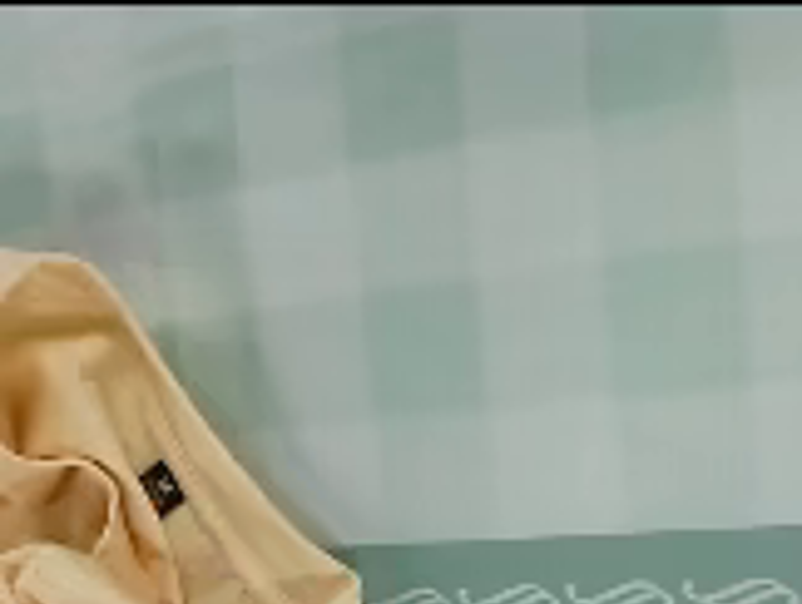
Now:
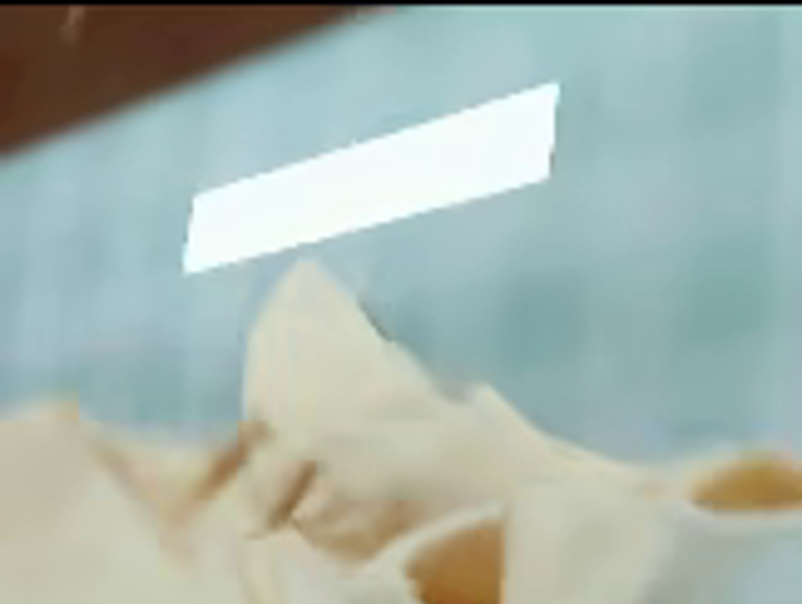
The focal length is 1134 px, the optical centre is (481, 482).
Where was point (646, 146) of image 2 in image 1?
out of view
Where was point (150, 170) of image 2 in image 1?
out of view
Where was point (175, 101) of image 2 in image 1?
out of view
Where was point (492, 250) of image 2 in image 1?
out of view
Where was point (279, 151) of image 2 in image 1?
out of view
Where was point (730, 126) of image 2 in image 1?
out of view
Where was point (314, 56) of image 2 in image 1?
out of view
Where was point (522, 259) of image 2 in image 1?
out of view
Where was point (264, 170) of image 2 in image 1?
out of view
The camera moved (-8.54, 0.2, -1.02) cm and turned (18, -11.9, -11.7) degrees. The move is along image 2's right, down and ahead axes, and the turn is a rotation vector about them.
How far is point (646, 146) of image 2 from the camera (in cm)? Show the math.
Match in image 1: out of view, so can't triangulate
Depth ≈ 45.8 cm
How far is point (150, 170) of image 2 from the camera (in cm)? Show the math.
Match in image 1: out of view, so can't triangulate
Depth ≈ 64.1 cm
